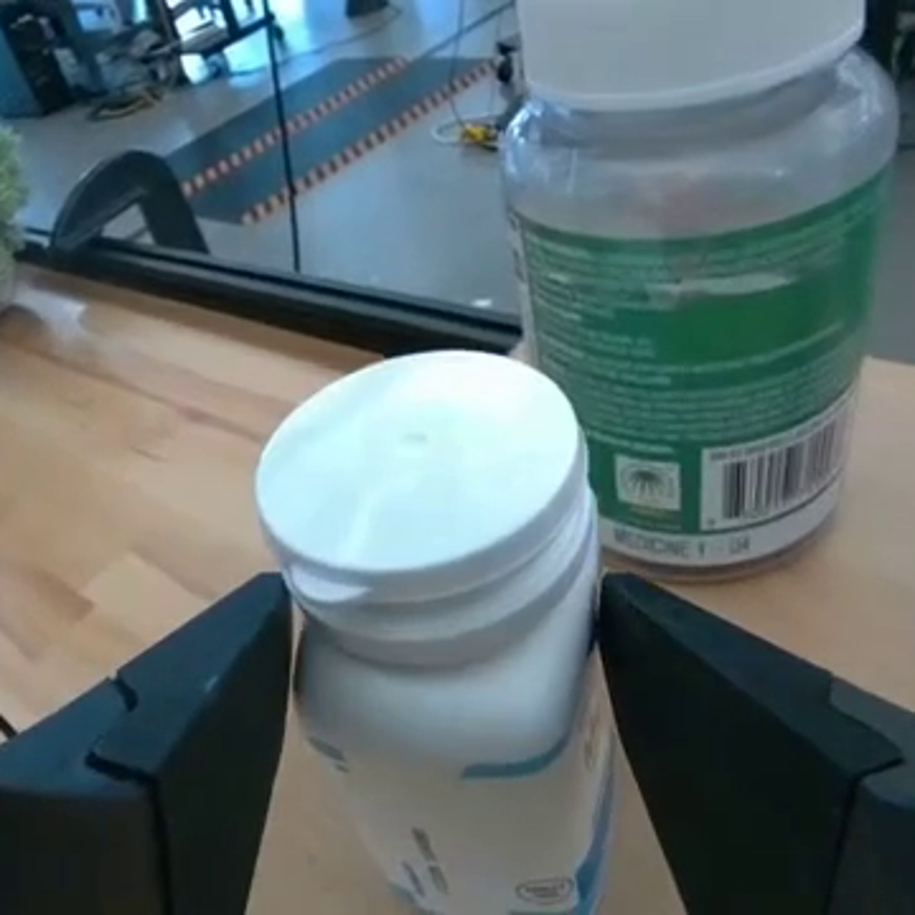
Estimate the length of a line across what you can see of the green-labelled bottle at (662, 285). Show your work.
Actual size: about 5.8 cm
Endpoints: (519, 285), (873, 285)
Apparent size = 873 - 519 = 354 px
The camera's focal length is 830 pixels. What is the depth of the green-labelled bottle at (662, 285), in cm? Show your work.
Distance = focal length * actual size / apparent size = 830 * 5.8 / 354 = 13.6 cm
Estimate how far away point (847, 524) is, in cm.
17.5
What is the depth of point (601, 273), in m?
0.13
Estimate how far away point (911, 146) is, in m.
2.04
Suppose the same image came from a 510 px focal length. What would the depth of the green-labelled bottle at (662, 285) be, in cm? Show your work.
Distance = focal length * actual size / apparent size = 510 * 5.8 / 354 = 8.4 cm
